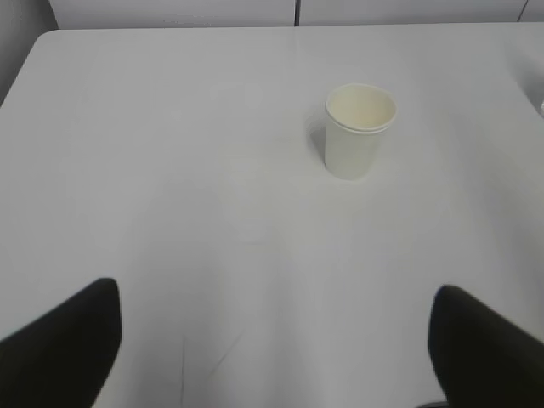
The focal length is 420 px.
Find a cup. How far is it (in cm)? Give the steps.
Location: (361, 110)
Edge pixels: (330, 170), (372, 86)
Apparent size = sqrt((372 - 330)**2 + (170 - 86)**2) = 94 px
Physical size ~ 10.2 cm
Distance = focal length * physical size / apparent size = 420 * 10.2 / 94 = 45.6 cm
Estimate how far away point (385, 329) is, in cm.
35.3
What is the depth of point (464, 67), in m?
0.615
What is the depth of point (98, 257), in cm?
39.3
